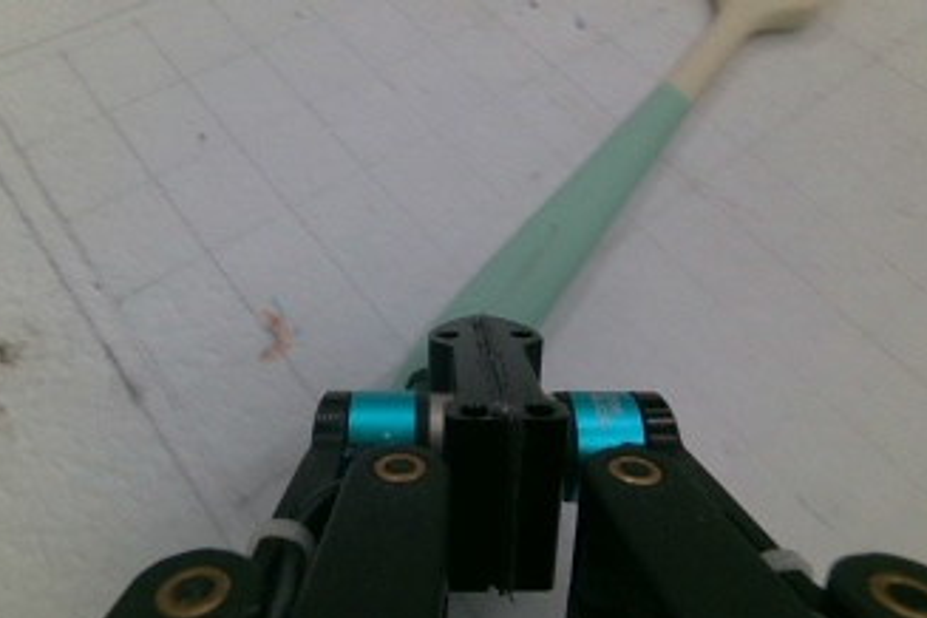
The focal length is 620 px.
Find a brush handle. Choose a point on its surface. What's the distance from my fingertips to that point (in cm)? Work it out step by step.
Where the fingertips would meet: at (475, 374), depth ≈ 11.2 cm
Brush handle: at (514, 290), depth ≈ 12.4 cm
Ahead = object depth - fingertip depth = 12.4 - 11.2 = 1.2 cm
Right of the fingertips ≈ 0.9 cm
Down from the fingertips ≈ -1.6 cm
Total distance = sqrt(ahead^2 + right^2 + down^2) = sqrt(1.2^2 + 0.9^2 + (-1.6)^2) = 2.2 cm
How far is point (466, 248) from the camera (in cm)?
12.8
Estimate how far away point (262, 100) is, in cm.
14.4
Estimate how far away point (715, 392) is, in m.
0.117
